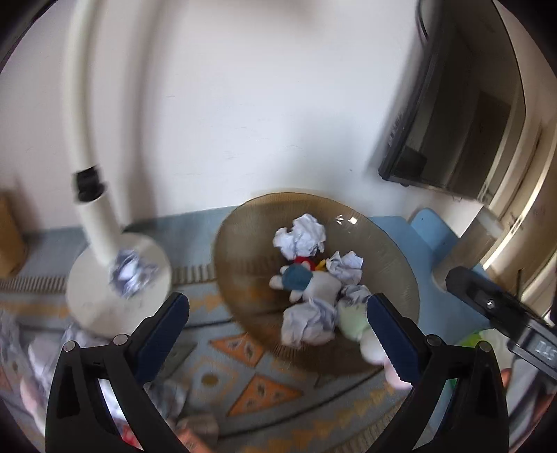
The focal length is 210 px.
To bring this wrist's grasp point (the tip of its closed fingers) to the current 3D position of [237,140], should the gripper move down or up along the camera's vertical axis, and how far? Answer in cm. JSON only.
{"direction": "up", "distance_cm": 15.6}

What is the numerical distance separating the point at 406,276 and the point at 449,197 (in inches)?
22.73

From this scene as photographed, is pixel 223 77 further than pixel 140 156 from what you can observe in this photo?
No

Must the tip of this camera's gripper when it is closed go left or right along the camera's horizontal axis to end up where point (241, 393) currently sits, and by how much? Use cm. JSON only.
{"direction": "left", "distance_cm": 3.6}

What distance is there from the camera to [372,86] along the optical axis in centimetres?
25.3

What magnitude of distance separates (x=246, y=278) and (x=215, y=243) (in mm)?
71

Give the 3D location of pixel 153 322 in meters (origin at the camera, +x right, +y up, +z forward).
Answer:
(-0.050, -0.037, 0.072)

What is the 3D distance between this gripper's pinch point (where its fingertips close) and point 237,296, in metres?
0.098

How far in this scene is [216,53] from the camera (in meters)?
0.170

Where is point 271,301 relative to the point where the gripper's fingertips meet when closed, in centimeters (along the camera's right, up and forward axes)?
(-0.5, -5.2, 12.9)

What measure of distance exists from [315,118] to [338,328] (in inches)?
11.03

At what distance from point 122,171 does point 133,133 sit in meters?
0.057

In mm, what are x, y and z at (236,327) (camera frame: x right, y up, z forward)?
(-46, -110, 228)

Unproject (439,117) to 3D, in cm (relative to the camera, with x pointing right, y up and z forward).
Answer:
(23.7, 16.7, 20.9)

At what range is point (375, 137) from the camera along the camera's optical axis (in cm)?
32.8

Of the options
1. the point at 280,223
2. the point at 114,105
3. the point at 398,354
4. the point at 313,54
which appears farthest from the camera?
the point at 280,223

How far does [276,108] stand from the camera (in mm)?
247

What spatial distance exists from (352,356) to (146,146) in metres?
0.333

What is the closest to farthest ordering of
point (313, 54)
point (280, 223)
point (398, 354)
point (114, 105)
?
point (398, 354)
point (114, 105)
point (313, 54)
point (280, 223)

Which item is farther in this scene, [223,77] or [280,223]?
[280,223]

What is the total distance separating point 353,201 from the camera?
43.0 centimetres

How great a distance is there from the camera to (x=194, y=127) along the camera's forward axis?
0.227 metres

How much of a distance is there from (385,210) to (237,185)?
38.8 cm

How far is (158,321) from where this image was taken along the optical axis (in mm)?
73

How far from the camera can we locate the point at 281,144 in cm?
28.8

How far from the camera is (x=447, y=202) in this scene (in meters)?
0.600
